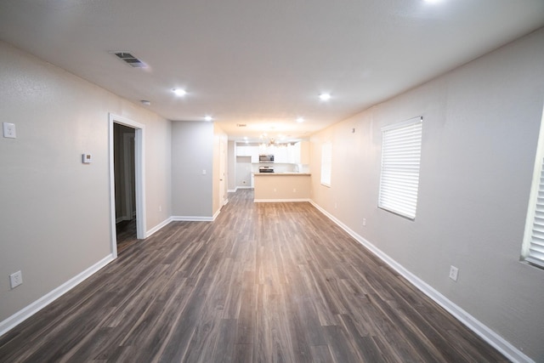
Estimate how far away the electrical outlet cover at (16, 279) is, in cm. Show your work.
Opposite edges: (20, 270), (11, 288)
Actual size ≈ 17.9 cm
Size in the image = √((20 - 11)² + (288 - 270)²) = 20 px
Focal length ≈ 210 px
Depth = focal length · actual size / size in the image = 210 · 17.9 / 20 = 187.9 cm
